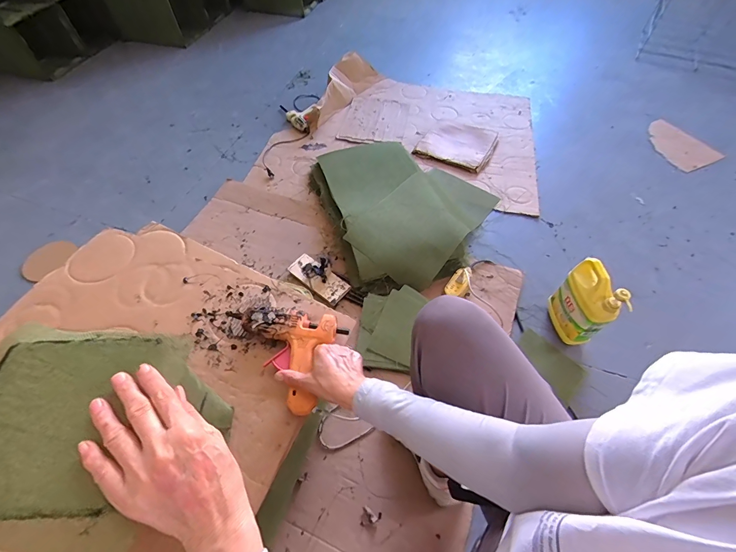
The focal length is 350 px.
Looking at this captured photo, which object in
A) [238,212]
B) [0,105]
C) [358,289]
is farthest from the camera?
[0,105]

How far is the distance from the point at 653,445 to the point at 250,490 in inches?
18.43

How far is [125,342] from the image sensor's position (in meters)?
0.338

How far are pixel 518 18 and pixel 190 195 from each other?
6.692 ft

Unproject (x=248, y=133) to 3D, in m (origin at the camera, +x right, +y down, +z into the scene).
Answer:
(-0.514, -0.617, 1.506)

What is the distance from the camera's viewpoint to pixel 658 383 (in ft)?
0.909

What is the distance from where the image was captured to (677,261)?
108.5 cm

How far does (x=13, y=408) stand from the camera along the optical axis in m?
0.298

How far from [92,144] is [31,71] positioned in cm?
82.4

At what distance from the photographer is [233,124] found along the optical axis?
152.9 centimetres

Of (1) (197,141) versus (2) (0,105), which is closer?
(1) (197,141)

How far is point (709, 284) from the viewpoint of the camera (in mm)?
1048

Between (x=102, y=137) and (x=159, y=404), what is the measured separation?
5.486 ft

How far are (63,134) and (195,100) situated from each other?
0.554 metres

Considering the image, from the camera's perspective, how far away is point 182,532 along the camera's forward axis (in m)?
0.274

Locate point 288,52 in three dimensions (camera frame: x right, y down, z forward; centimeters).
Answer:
(-42.2, -119.6, 186.4)

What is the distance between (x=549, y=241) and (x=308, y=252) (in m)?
0.803

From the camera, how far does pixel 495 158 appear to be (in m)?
1.371

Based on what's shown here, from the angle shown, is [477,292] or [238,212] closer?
[477,292]

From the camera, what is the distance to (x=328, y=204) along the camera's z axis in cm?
115.6

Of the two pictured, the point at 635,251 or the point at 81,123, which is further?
the point at 81,123

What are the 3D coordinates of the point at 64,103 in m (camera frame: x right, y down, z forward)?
(-1.436, -0.818, 1.651)

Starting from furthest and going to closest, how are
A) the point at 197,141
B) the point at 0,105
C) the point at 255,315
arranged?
the point at 0,105, the point at 197,141, the point at 255,315
